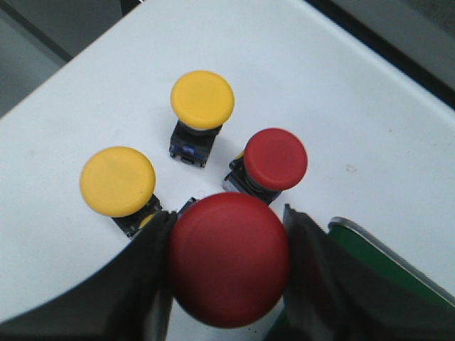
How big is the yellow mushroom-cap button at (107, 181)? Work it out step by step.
Physical size ≈ 3.8 cm
Edge pixels: (80, 181), (155, 181)
Size in pixels = 155 - 80 = 75 px
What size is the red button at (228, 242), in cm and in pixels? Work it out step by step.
Physical size ≈ 3.9 cm
Edge pixels: (228, 192), (228, 327)
Size in pixels = 327 - 192 = 135 px
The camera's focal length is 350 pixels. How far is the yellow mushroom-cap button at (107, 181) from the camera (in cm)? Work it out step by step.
Distance from the camera = focal length · physical size / size in pixels = 350 · 3.8 / 75 = 17.7 cm
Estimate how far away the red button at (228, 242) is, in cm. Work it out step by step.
Distance from the camera = focal length · physical size / size in pixels = 350 · 3.9 / 135 = 10.1 cm
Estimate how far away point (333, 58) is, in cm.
33.1
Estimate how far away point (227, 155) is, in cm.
28.2
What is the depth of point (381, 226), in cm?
28.1
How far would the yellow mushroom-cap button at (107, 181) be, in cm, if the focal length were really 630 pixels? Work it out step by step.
Distance from the camera = focal length · physical size / size in pixels = 630 · 3.8 / 75 = 31.9 cm
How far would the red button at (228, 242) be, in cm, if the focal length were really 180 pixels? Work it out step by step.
Distance from the camera = focal length · physical size / size in pixels = 180 · 3.9 / 135 = 5.2 cm
